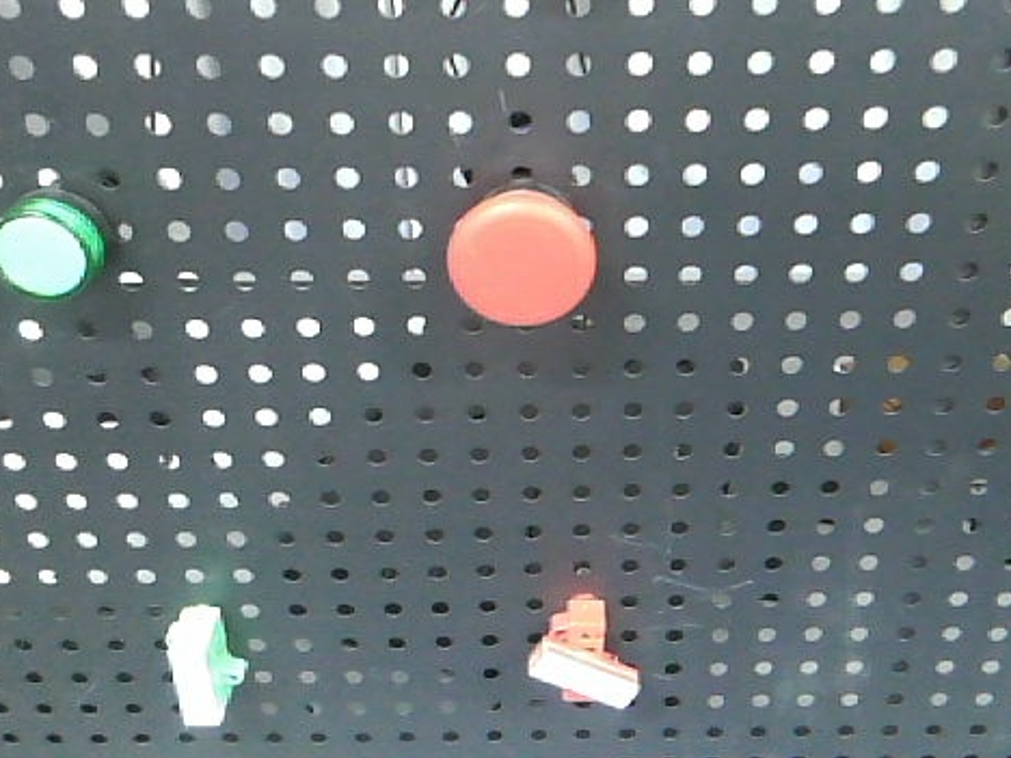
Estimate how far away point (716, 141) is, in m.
0.28
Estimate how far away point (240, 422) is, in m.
0.32
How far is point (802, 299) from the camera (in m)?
0.31
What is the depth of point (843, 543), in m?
0.35
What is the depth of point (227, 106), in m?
0.28
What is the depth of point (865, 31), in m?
0.27
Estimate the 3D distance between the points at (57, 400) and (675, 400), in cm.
18.6
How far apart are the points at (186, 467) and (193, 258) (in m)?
0.07
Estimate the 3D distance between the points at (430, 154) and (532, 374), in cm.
7.6
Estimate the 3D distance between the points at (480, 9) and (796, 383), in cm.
14.4
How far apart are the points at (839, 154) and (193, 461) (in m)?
0.21
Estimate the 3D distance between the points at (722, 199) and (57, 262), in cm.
18.0
